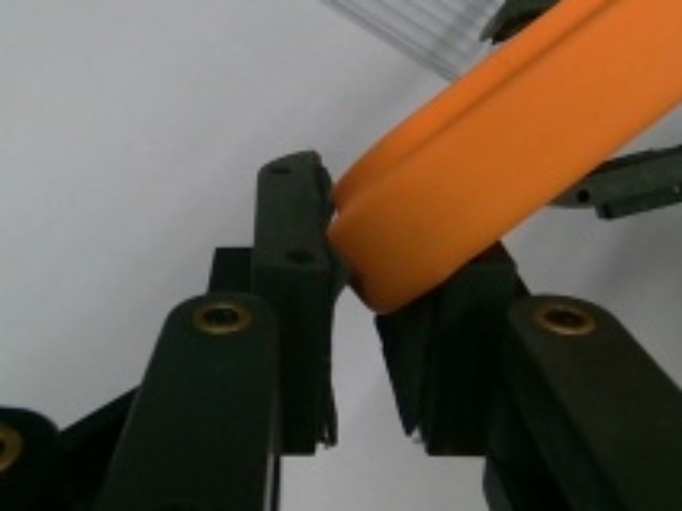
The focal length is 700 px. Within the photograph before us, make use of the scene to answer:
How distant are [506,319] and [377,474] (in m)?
0.180

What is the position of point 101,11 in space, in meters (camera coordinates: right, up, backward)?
(-0.107, 0.109, -0.299)

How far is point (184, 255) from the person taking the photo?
26.3 centimetres

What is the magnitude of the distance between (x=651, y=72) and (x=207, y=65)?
245 millimetres

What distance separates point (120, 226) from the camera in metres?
0.262

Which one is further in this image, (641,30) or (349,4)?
(349,4)

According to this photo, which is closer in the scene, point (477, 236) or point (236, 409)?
point (236, 409)

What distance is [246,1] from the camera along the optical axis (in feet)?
1.044

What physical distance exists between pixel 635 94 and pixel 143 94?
0.240 m

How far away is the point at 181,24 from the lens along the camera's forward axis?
0.306 meters

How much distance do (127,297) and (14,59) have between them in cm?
11.7

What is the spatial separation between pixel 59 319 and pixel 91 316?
0.43 inches

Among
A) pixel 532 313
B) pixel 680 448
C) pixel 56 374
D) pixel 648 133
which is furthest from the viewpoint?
pixel 648 133

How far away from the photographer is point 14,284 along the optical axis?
24.5 cm

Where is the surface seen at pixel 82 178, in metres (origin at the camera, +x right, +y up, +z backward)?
(-0.101, 0.030, -0.267)

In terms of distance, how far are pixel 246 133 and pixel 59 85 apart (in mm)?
80

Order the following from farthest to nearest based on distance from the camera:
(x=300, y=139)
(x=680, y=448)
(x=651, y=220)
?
(x=651, y=220)
(x=300, y=139)
(x=680, y=448)

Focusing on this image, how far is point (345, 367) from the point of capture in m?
0.259

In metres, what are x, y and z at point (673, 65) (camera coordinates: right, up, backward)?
(0.039, 0.022, -0.083)

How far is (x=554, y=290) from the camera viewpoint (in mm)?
291

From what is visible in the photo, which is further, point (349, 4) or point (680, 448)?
point (349, 4)

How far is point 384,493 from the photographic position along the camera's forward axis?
9.64 inches

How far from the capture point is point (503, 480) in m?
0.083
